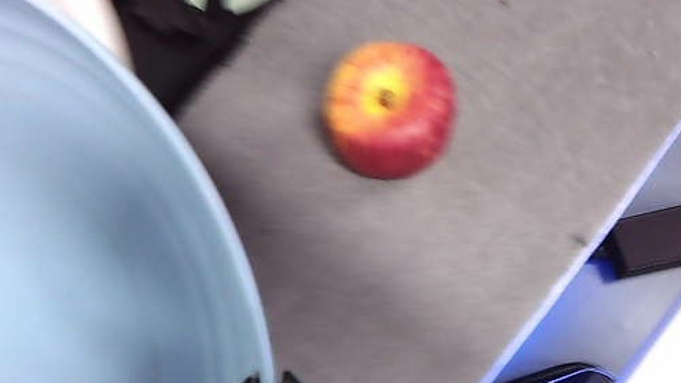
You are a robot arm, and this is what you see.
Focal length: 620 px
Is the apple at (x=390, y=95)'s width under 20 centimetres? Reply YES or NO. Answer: YES
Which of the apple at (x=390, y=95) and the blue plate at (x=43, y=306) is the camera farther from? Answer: the apple
